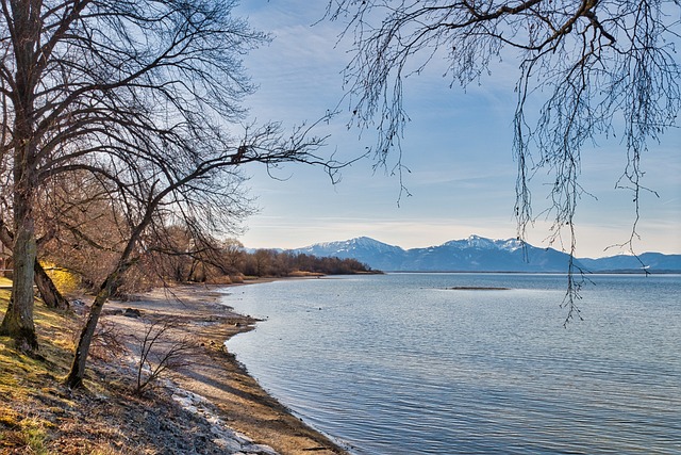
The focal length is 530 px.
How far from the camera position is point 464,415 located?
599 inches

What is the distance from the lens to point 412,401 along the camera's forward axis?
16.5 m

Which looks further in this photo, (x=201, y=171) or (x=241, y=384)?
(x=241, y=384)

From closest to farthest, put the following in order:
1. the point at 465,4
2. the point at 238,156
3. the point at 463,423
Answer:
the point at 465,4, the point at 238,156, the point at 463,423

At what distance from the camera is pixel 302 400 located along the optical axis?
16.4 m

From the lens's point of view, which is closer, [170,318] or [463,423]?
[463,423]

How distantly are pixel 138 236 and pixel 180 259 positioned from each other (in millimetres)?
1357

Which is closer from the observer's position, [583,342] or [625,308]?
[583,342]

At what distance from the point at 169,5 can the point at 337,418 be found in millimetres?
11025

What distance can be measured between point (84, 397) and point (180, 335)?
1869 centimetres

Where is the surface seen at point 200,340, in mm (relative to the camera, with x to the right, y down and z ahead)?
(-6599, 5320, 24875)

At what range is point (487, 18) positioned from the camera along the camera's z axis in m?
3.12

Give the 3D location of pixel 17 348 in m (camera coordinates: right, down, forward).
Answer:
(-5.77, 2.17, 9.43)

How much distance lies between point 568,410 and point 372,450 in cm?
741

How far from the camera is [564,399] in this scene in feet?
57.4

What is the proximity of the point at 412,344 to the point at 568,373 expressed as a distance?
894 cm

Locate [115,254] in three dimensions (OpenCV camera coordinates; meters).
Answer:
(-6.24, 0.74, 14.62)

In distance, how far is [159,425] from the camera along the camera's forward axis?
8594mm

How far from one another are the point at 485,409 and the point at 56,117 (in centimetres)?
1369

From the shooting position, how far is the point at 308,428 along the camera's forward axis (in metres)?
13.1

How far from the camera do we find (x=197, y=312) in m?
40.0

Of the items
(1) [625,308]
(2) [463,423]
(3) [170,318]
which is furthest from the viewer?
(1) [625,308]

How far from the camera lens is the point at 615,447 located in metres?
12.9
